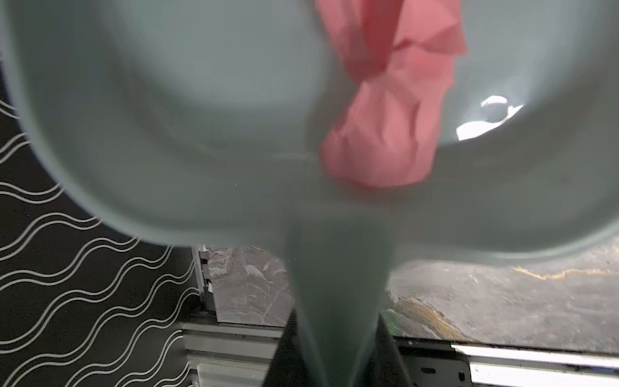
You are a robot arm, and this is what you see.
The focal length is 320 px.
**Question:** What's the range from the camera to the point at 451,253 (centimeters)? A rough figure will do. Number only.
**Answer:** 7

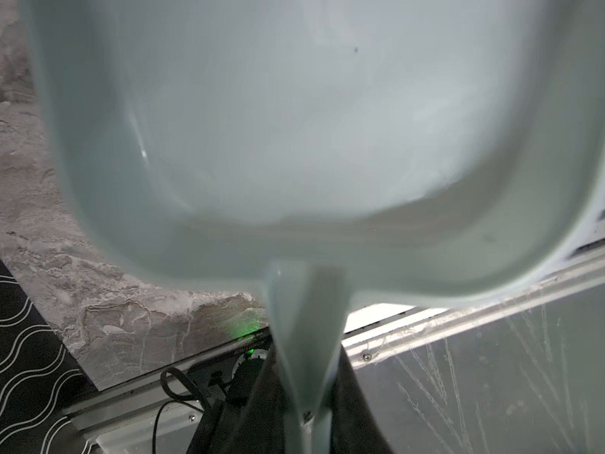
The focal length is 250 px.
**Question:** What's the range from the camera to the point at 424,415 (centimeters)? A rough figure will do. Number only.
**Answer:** 34

